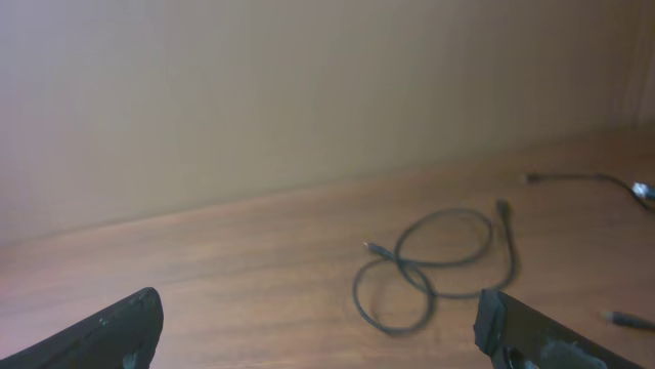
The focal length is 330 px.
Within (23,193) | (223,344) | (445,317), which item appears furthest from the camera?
(23,193)

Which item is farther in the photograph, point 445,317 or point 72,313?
point 72,313

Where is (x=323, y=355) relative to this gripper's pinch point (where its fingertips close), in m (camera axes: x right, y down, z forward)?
(0.000, 0.130, 0.224)

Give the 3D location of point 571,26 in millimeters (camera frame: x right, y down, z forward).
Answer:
(398, -253, 528)

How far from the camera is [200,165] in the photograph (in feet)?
2.175

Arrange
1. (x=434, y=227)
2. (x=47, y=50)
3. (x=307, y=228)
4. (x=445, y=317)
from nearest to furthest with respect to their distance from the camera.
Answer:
(x=445, y=317) < (x=434, y=227) < (x=307, y=228) < (x=47, y=50)

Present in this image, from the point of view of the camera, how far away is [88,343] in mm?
66

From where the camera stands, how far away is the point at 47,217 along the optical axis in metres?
0.730

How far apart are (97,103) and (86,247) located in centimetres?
28.1

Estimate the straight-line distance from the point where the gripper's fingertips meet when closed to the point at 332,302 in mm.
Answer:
298

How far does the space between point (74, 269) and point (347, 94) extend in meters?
0.574

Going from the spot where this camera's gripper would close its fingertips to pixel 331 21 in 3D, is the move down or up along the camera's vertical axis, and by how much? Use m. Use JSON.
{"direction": "up", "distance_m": 0.301}

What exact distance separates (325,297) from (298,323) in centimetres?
4.4

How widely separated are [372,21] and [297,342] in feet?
1.587

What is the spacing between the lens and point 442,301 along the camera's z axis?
343 mm

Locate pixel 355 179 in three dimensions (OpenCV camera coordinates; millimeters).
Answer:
(61, -7, 647)

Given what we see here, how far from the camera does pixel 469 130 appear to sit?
0.611 metres

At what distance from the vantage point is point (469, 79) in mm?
571

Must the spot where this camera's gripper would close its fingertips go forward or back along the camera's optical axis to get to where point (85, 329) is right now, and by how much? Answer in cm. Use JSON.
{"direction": "back", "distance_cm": 2.8}

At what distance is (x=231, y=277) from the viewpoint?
460 millimetres

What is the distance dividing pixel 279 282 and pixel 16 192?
673 millimetres

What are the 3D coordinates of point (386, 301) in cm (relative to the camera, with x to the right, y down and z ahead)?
(6.7, 12.8, 35.9)

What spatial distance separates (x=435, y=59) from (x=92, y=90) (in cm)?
61.8

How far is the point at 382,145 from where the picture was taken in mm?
630

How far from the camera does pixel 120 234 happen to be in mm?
669

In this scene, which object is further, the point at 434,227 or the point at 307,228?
the point at 307,228

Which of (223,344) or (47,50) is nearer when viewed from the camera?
(223,344)
